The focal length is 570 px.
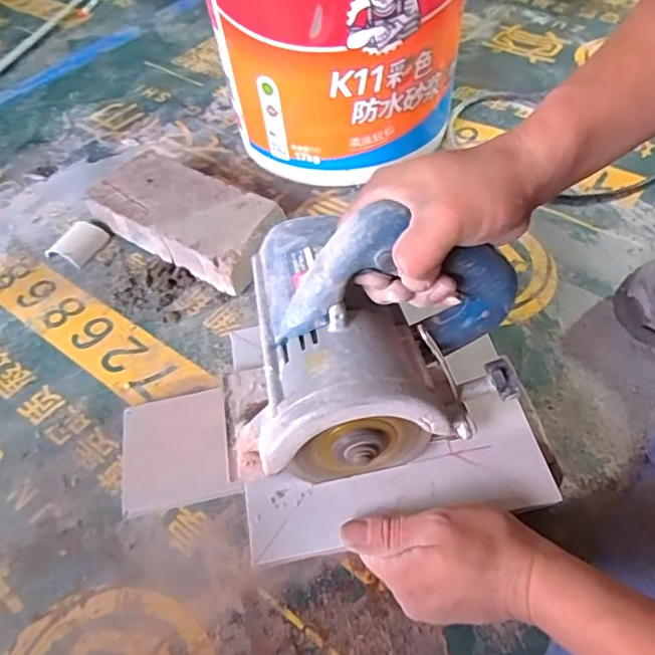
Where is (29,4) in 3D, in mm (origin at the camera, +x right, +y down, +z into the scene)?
(-568, -615, 1088)

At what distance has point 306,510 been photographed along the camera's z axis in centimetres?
38.6

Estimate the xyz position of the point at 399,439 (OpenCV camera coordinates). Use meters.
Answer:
(0.048, 0.075, 0.380)

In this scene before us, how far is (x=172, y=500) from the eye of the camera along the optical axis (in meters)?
0.445

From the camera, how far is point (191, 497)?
0.446m

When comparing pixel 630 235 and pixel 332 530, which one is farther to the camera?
pixel 630 235

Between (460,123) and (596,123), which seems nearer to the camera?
(596,123)

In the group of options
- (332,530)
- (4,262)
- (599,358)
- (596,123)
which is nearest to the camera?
(596,123)

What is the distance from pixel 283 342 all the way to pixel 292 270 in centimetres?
5.9

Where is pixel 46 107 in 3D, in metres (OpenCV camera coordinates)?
(-0.419, -0.328, 0.852)

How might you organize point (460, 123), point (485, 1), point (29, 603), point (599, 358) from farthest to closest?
point (485, 1) → point (460, 123) → point (599, 358) → point (29, 603)

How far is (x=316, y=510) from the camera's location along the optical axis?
38.5 cm

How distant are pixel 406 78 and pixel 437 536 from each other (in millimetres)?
469

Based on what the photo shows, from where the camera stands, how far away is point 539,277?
58.2cm

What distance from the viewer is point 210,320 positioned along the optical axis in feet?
1.875

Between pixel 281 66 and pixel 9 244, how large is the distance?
1.224 ft

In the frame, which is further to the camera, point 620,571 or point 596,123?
point 620,571

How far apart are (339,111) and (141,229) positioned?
9.76 inches

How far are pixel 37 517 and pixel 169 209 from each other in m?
0.326

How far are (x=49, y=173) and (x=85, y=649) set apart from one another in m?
0.586

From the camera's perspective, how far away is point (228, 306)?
58.1 centimetres

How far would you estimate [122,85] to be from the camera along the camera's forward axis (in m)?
0.879

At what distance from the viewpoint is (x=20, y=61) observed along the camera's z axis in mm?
949
